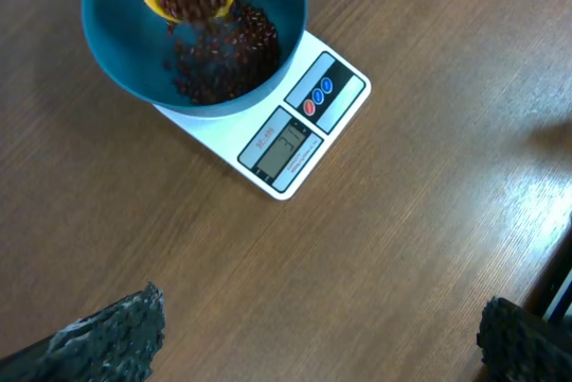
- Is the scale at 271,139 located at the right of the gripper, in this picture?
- no
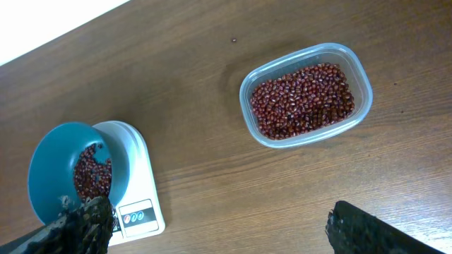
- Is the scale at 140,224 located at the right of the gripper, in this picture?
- no
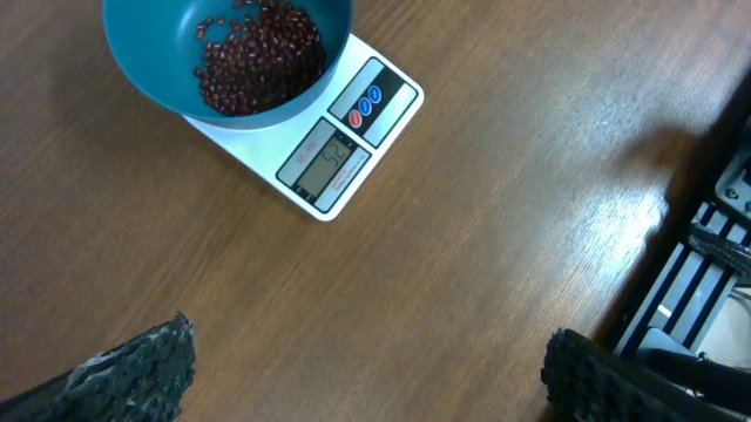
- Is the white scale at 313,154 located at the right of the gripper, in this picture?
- no
